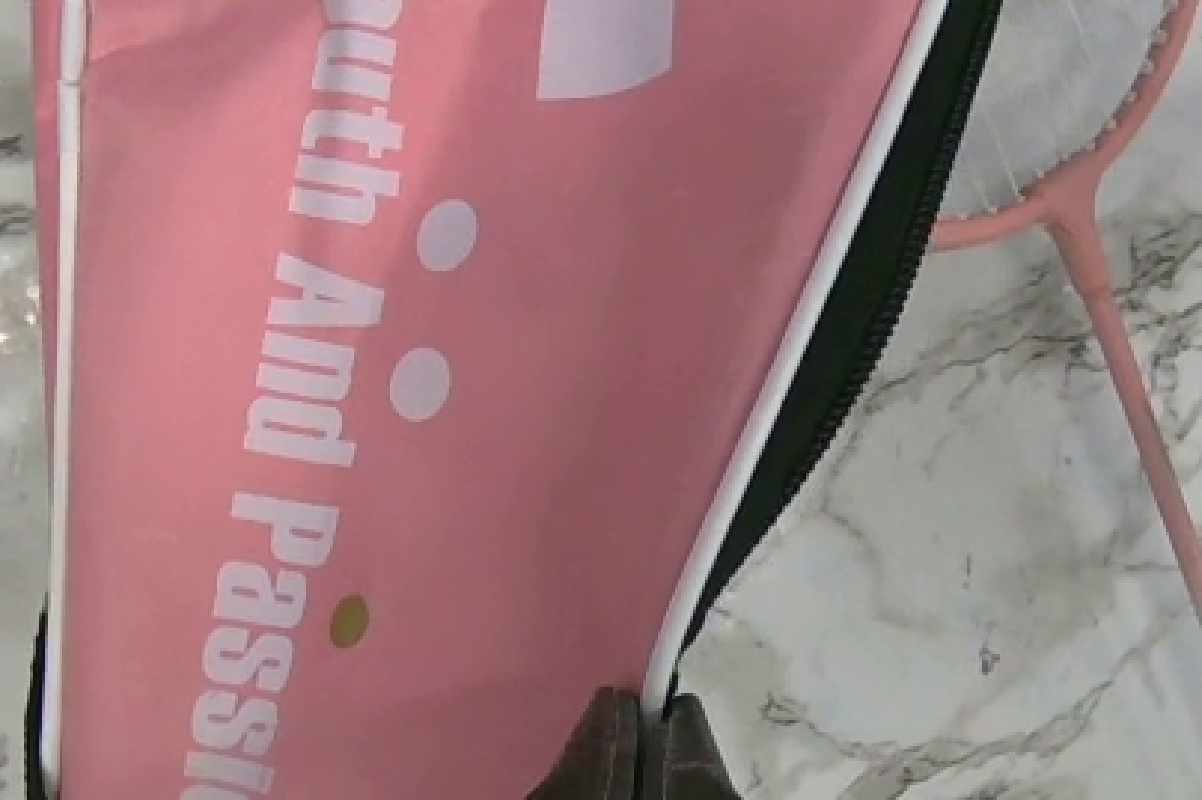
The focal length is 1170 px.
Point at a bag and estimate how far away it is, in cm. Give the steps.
Position in the image: (492, 179)
Endpoints: (53, 371), (865, 378)
Span in pixels = sqrt((865 - 53)**2 + (378 - 371)**2) = 812 px
Physical span ~ 11.5 cm
Distance from the camera = focal length * physical span / span in pixels = 1170 * 11.5 / 812 = 16.6 cm
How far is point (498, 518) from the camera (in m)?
0.17
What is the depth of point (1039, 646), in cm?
35.8
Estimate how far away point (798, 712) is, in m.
0.33
